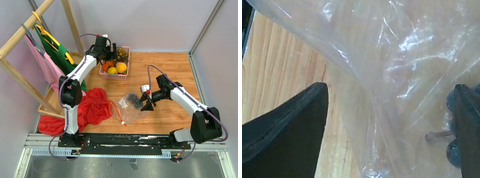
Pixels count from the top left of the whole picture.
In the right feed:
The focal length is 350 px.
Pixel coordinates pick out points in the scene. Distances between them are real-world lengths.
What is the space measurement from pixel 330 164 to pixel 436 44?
4.72 inches

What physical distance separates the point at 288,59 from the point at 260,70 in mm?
24

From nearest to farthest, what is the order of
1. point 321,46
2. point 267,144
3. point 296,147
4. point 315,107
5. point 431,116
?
point 267,144, point 296,147, point 315,107, point 431,116, point 321,46

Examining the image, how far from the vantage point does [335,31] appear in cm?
27.9

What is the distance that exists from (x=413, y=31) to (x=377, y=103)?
0.202ft

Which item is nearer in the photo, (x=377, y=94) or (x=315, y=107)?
(x=315, y=107)

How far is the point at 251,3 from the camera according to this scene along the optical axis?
295 mm

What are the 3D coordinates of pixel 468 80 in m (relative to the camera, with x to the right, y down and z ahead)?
(0.081, -0.006, 0.254)

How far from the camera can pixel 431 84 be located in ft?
0.85

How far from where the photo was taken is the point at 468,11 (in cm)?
25.9

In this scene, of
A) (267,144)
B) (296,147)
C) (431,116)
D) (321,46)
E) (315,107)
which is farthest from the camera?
(321,46)

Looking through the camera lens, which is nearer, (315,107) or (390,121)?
(315,107)

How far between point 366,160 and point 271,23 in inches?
5.27

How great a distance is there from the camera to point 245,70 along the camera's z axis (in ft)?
0.95

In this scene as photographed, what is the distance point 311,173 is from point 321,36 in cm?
16.4

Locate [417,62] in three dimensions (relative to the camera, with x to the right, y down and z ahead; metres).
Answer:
(0.043, -0.020, 0.263)

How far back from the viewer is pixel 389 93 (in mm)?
265

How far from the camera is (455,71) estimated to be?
10.12 inches

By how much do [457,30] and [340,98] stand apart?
0.10 meters

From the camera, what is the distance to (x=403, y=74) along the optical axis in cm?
26.5

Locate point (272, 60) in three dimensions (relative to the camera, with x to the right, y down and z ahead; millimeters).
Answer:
(-69, -23, 287)

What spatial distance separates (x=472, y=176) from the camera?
11.3cm

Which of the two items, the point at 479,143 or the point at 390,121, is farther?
the point at 390,121
